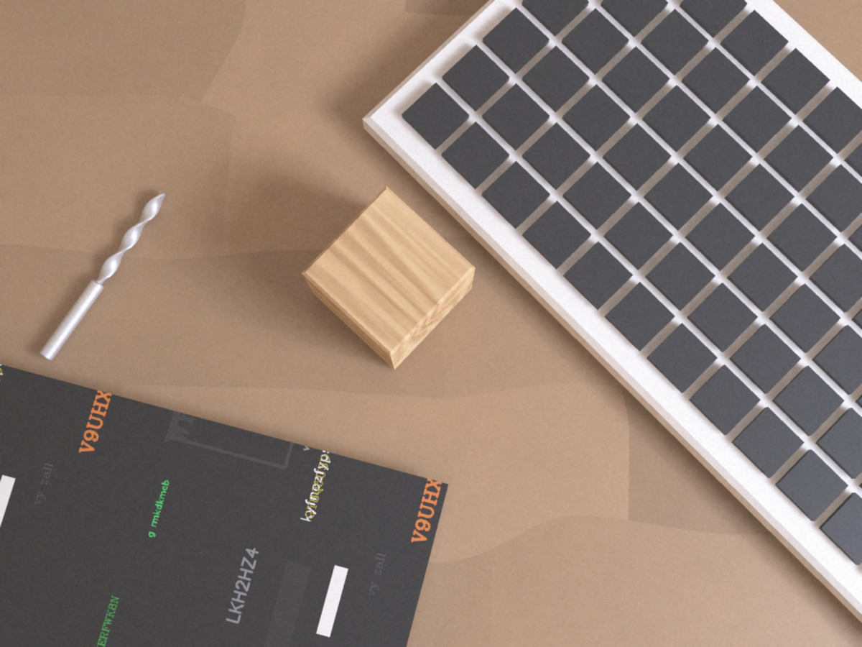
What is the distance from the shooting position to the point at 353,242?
0.346 meters

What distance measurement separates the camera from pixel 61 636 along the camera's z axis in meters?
0.356

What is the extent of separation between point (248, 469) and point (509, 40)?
16.7 cm

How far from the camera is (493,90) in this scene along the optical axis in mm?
375

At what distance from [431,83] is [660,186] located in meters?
0.084

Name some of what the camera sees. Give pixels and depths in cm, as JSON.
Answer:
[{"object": "cube", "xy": [390, 277], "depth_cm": 34.5}]

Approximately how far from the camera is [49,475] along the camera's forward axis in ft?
1.192

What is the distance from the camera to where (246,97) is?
393 mm

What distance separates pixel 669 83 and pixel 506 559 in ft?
0.552

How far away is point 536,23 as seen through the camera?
1.254ft

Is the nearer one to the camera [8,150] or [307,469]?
[307,469]

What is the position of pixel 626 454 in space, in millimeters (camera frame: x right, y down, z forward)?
(65, 44, 374)

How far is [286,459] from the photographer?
0.364 metres

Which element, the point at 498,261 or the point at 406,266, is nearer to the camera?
the point at 406,266

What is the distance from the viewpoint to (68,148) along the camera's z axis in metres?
0.390

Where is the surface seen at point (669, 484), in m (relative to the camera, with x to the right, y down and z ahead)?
(0.079, 0.054, 0.372)

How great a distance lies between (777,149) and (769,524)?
123 mm
